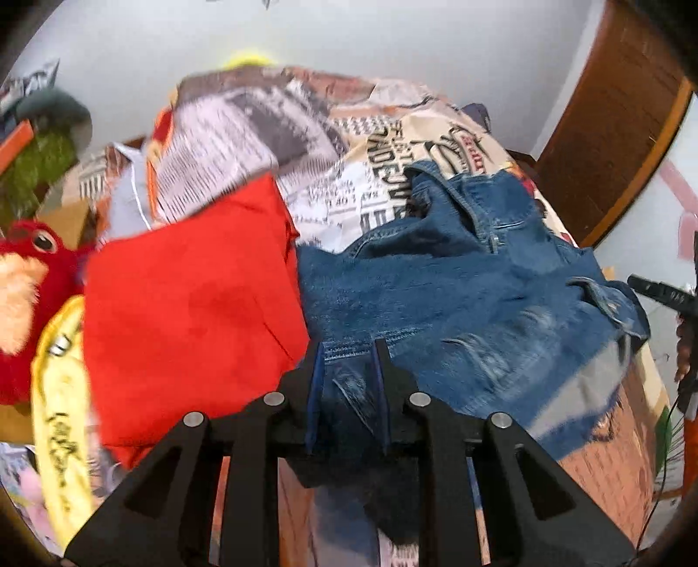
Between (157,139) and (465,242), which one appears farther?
(157,139)

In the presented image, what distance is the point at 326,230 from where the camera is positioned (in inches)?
11.51

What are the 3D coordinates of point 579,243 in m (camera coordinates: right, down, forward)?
(1.639, -0.275, 1.383)

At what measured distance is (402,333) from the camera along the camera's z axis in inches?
7.61

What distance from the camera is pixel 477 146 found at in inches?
17.20

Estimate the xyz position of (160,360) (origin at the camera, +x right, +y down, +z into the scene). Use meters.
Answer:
(-0.146, 0.061, 0.163)

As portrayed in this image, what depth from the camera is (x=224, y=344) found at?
0.193 metres

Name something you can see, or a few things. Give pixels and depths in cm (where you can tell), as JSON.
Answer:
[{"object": "printed blanket", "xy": [349, 144], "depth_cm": 39.9}, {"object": "red garment", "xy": [188, 314], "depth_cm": 19.5}, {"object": "red plush toy", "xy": [26, 279]}, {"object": "blue denim jacket", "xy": [458, 283], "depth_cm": 22.1}]

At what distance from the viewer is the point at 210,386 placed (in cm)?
16.7

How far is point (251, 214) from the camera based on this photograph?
232 mm

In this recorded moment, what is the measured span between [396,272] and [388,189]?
0.127 metres

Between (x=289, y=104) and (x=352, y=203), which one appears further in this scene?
(x=289, y=104)

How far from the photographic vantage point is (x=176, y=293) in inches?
7.87

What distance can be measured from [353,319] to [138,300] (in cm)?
19.3

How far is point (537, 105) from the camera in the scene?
1.255m

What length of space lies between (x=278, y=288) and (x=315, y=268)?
34 mm

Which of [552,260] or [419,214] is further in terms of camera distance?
[552,260]

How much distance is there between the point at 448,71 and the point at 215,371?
1.599 meters
